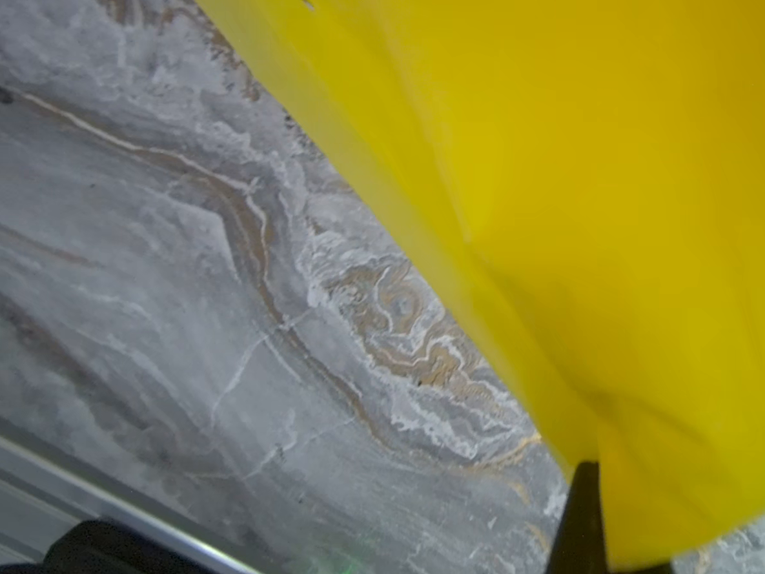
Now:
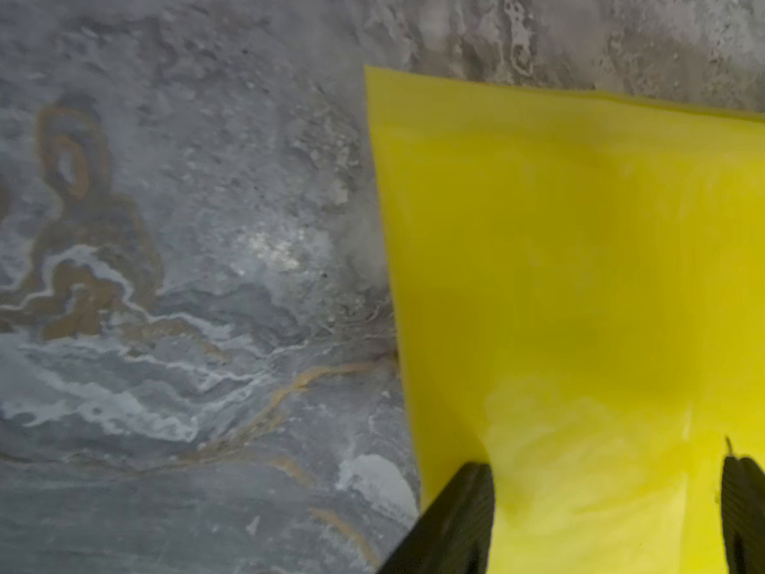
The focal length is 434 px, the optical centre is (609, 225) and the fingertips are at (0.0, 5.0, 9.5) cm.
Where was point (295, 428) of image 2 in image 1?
[528, 465]
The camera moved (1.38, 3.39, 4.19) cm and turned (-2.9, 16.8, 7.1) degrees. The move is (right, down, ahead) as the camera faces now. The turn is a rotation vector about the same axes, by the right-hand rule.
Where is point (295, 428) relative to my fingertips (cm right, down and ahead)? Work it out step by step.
In image 1: (528, 465)
Lens distortion: small
Without the rotation = (528, 465) rotated by (2.9, -16.8, -7.1) degrees = (422, 474)
Parallax in x = 422 - 295 = 127 px
Pixels from centre = 422 - 609 = -187 px
Depth = (focal length × move right - pixels from centre × move ahead) / parallax = (434 × 1.38 - (-187) × 4.19) / 127 = (598.92 - (-783.53)) / 127 = 1382.45 / 127 = 10.9 cm
Right of the camera ≈ -7.9 cm
Down from the camera ≈ 4.8 cm
From the fingertips = (right, down, depth) - fingertips = (-7.9, 4.8, 10.9) - (0.0, 5.0, 9.5) = (-7.9, -0.2, 1.4) cm
Between the fingers? no
